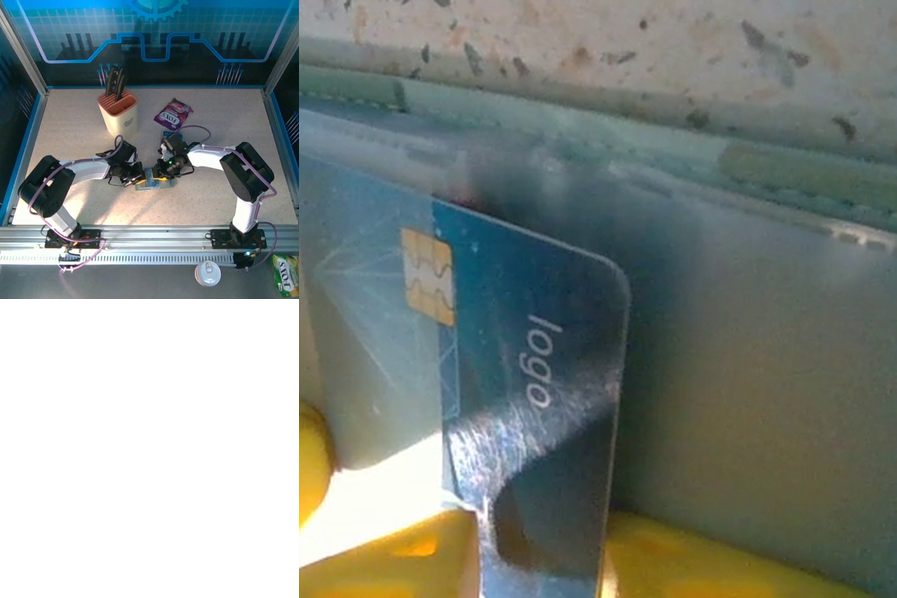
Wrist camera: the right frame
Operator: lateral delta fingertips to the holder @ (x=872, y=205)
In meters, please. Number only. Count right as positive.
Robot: +0.029
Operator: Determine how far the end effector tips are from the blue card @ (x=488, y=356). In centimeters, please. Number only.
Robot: 3.0
